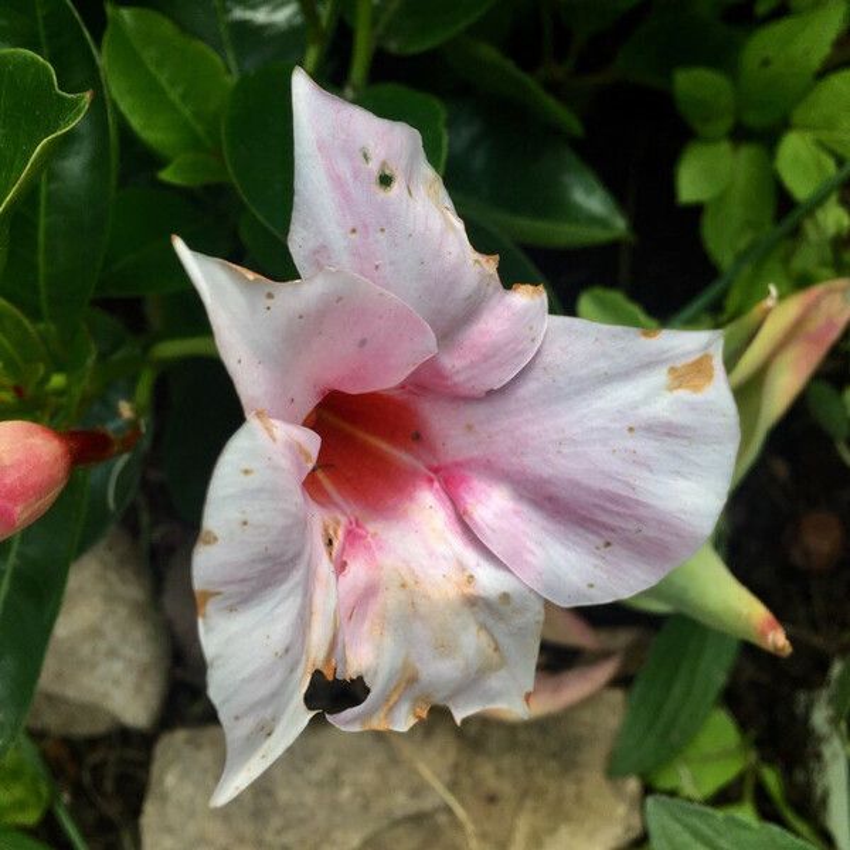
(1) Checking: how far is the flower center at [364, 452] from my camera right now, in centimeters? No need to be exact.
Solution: About 23 cm.
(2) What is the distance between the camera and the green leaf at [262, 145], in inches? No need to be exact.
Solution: About 10 in.
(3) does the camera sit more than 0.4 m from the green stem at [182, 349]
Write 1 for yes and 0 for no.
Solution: 0
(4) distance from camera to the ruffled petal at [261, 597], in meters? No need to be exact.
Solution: About 0.20 m.
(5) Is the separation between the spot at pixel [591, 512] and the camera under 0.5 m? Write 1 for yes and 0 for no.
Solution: 1
